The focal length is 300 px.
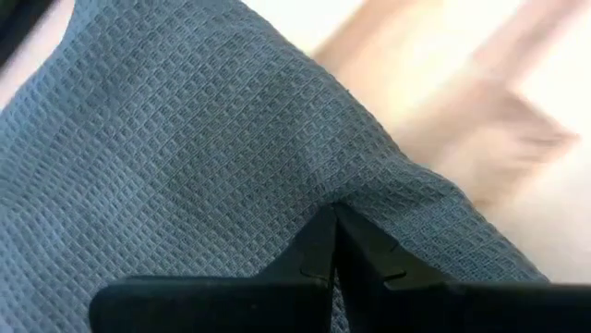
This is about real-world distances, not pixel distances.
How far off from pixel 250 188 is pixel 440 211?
65 mm

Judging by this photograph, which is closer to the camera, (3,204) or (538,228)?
(538,228)

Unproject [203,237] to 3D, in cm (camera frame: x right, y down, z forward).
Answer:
(-3.5, 2.5, 11.1)

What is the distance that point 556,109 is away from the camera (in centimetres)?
9.4

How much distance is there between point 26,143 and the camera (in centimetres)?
11.4

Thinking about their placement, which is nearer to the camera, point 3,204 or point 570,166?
point 570,166

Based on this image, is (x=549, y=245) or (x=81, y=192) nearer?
(x=549, y=245)

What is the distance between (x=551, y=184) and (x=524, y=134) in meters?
0.017

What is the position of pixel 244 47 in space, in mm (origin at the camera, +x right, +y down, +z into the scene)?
(-19, -44, 108)

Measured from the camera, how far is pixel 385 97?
108 mm

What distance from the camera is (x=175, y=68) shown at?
11.0 cm

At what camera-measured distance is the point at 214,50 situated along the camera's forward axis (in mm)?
108

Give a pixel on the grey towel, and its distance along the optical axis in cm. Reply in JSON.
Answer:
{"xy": [186, 157], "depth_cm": 11.0}

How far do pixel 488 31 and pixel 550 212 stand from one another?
6.2cm

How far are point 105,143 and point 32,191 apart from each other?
1.45 inches

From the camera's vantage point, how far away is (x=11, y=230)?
4.64 inches

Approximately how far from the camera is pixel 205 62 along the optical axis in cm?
10.8

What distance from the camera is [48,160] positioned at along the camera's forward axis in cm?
11.6
